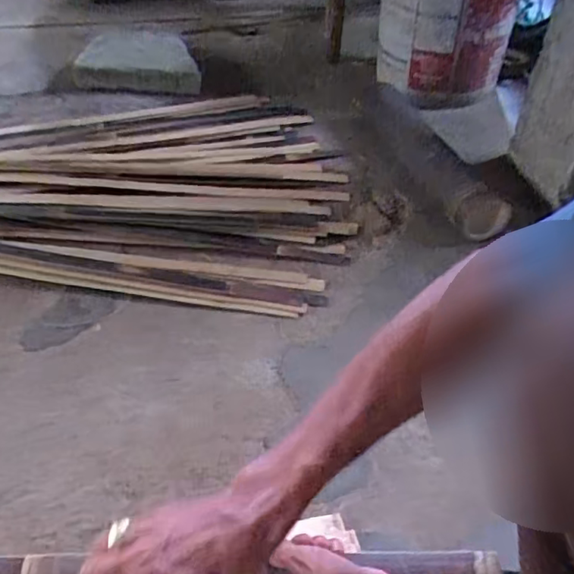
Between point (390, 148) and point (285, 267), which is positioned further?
point (390, 148)

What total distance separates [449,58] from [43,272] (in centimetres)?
85.8

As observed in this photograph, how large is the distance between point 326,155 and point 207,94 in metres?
0.36

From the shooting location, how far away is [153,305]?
0.86 metres

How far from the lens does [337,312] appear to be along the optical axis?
0.87 metres

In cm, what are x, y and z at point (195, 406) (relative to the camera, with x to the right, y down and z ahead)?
(-11.6, 15.0, 74.4)

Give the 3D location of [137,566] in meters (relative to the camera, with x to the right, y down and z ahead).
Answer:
(-0.100, 0.187, 0.396)

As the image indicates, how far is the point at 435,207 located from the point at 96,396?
638 mm

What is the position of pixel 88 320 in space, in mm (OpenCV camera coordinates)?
(-288, 48, 847)

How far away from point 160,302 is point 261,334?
0.16 meters

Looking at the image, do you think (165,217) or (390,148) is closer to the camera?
(165,217)

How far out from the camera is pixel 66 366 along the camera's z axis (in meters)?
0.78

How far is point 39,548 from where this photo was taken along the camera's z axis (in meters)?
0.62

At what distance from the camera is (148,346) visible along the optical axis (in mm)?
808

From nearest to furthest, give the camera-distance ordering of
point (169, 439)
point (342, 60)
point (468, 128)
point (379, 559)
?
point (379, 559), point (169, 439), point (468, 128), point (342, 60)

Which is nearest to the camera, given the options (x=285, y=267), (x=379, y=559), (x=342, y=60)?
(x=379, y=559)

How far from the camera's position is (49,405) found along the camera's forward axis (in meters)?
0.74

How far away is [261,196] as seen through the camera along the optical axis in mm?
1036

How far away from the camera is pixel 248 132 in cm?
117.4

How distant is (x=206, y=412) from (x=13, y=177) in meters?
0.59

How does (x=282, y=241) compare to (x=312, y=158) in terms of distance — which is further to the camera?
(x=312, y=158)

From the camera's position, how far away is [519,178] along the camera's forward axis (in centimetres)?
104.7

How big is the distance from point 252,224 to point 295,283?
0.489ft
